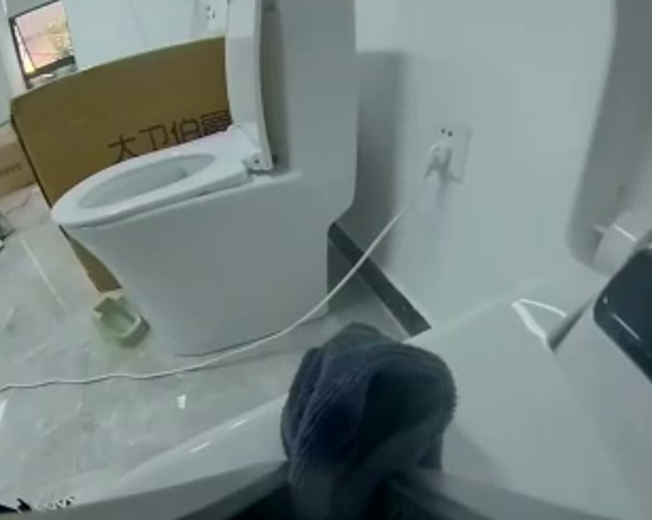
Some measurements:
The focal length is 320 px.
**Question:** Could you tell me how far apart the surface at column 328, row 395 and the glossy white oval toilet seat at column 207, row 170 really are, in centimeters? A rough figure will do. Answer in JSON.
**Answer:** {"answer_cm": 56}

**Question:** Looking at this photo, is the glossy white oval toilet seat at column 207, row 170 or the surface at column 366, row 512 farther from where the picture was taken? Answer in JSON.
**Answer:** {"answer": "glossy white oval toilet seat at column 207, row 170"}

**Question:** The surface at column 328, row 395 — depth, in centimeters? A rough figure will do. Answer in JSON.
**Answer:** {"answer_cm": 9}

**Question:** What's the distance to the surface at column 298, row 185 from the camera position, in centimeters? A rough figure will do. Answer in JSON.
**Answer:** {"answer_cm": 57}

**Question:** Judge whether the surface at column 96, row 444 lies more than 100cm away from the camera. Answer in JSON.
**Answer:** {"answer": false}

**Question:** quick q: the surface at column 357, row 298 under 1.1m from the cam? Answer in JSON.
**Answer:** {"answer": true}

